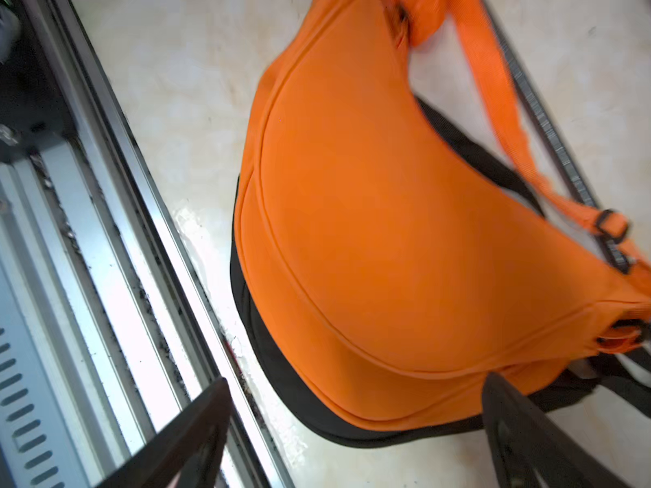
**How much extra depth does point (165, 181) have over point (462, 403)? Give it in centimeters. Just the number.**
5.2

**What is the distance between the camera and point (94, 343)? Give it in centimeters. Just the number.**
21.9

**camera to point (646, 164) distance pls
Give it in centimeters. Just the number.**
23.4

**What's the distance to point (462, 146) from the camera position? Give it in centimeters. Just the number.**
22.8

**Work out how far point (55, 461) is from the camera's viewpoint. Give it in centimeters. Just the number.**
21.0

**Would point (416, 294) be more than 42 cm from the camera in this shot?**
No

